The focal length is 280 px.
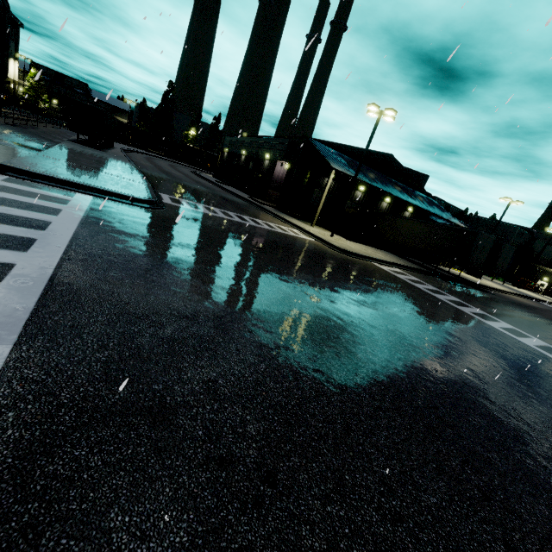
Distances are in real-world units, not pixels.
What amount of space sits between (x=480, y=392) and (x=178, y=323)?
256 inches

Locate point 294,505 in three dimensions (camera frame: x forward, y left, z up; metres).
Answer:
(2.56, -0.17, -2.13)

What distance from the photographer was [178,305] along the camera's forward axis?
5.20 m

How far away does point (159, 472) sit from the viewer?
2.45m

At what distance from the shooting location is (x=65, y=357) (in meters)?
3.26

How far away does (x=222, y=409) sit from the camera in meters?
3.32

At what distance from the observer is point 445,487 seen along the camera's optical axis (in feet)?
10.9

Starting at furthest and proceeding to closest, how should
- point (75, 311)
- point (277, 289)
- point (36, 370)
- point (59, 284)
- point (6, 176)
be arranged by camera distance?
point (6, 176), point (277, 289), point (59, 284), point (75, 311), point (36, 370)

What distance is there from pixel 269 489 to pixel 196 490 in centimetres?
69

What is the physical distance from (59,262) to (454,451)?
733cm

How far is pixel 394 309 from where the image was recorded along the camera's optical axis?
9938 mm

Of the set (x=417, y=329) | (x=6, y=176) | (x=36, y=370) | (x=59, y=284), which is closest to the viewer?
(x=36, y=370)

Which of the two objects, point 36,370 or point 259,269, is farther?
point 259,269

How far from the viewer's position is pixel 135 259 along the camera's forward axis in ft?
21.5

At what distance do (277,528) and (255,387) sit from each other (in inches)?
64.4

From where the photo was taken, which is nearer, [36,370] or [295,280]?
[36,370]

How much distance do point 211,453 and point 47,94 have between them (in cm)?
9132

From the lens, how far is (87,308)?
4.24 m

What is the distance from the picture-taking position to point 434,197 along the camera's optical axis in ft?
177

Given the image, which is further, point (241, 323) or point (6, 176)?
point (6, 176)

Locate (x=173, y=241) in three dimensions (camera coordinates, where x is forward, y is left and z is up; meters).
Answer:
(8.73, 3.23, 1.08)

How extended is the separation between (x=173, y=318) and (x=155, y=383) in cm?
155

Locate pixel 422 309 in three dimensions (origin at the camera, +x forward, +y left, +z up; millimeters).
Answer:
(11312, -5992, -1361)
